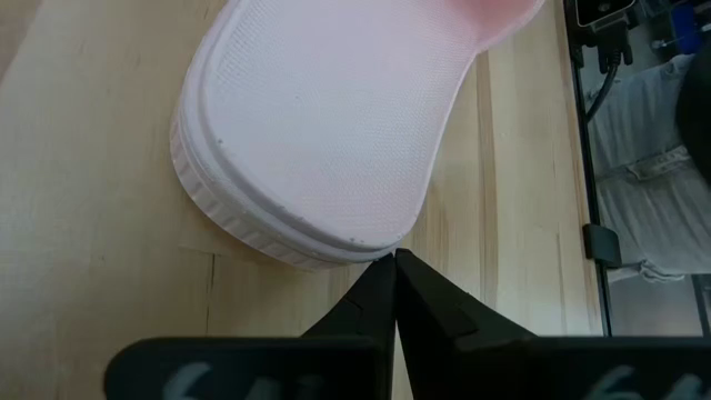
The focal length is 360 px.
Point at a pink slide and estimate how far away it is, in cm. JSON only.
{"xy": [324, 77], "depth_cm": 10.6}
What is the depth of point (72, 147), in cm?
8.8
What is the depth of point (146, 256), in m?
0.09
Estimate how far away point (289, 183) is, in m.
0.09
